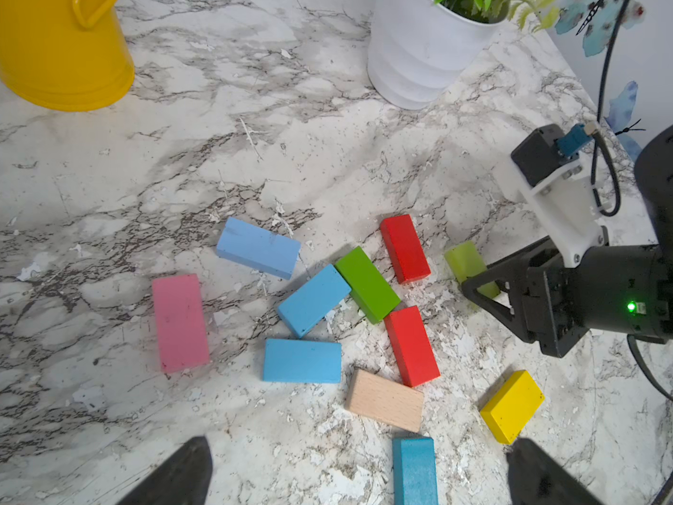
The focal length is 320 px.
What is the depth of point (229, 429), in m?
0.222
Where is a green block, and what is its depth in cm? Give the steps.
Location: (373, 293)
Edges: (344, 256), (387, 313)
Size in the image = √((387 − 344)² + (313 − 256)²) = 71 px
Physical size ≈ 5.9 cm
Depth = focal length × physical size ÷ size in the image = 320 × 5.9 ÷ 71 = 26.6 cm
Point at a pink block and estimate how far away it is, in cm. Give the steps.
Location: (179, 323)
Edges: (174, 276), (186, 368)
Size in the image = √((186 − 174)² + (368 − 276)²) = 93 px
Physical size ≈ 6.0 cm
Depth = focal length × physical size ÷ size in the image = 320 × 6.0 ÷ 93 = 20.6 cm
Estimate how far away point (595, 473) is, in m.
0.311
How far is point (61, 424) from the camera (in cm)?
19.4
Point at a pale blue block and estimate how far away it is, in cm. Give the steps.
Location: (249, 246)
Edges: (221, 235), (295, 262)
Size in the image = √((295 − 221)² + (262 − 235)²) = 79 px
Physical size ≈ 6.0 cm
Depth = focal length × physical size ÷ size in the image = 320 × 6.0 ÷ 79 = 24.3 cm
